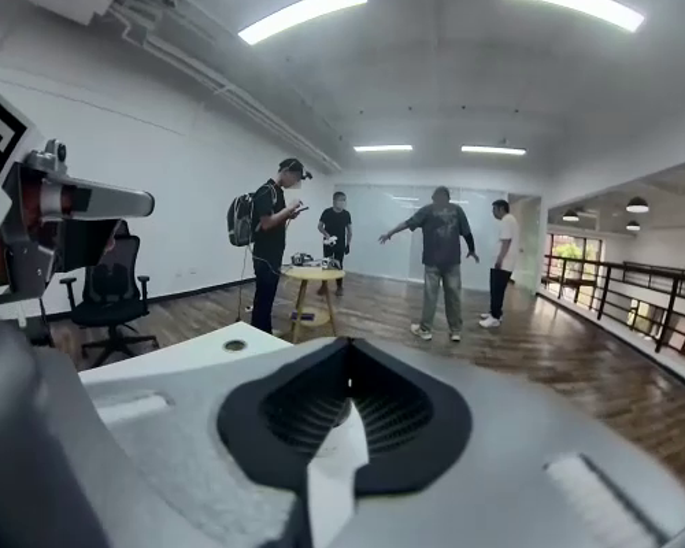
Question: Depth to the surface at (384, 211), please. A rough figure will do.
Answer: 4.28 m

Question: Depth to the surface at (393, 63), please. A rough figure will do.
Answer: 1.86 m

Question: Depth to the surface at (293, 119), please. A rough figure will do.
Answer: 2.92 m

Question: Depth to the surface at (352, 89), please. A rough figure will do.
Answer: 2.51 m

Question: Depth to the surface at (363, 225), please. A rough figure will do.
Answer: 4.50 m

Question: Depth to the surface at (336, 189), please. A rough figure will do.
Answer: 4.59 m

